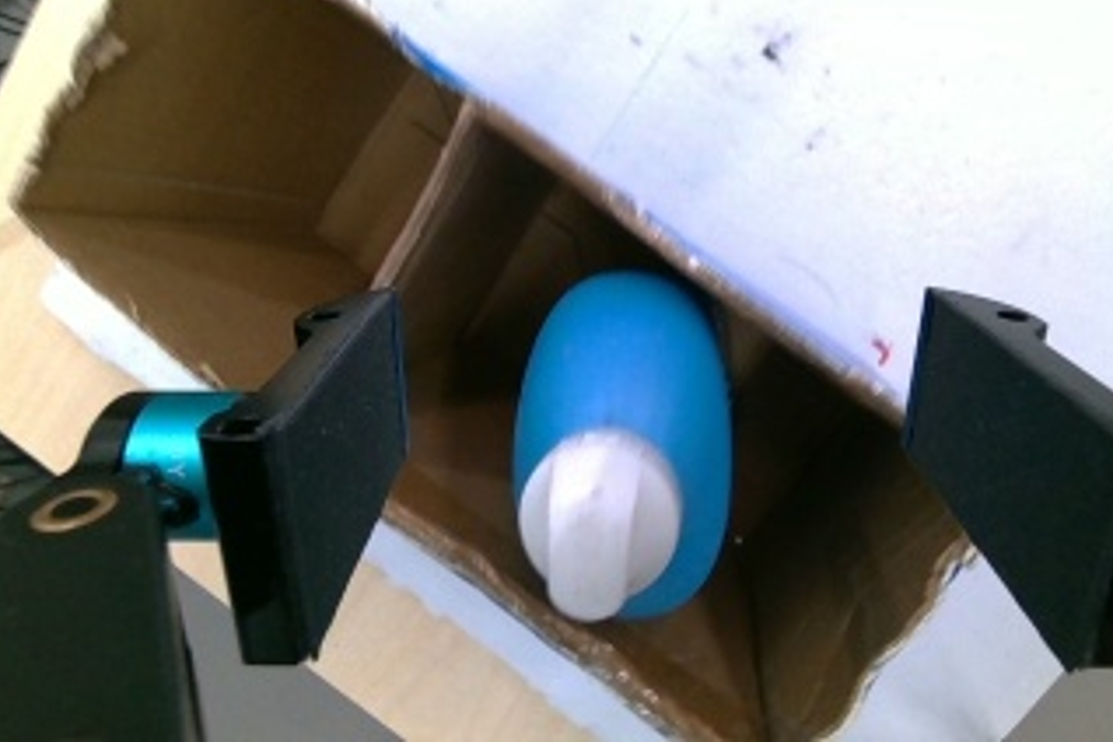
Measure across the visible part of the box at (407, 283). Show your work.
Actual size: about 25.6 cm
Edge pixels: (89, 40), (889, 653)
Apparent size = sqrt((889 - 89)^2 + (653 - 40)^2) = 1008 px
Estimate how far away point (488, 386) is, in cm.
33.8
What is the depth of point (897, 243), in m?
0.32
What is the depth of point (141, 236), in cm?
23.5
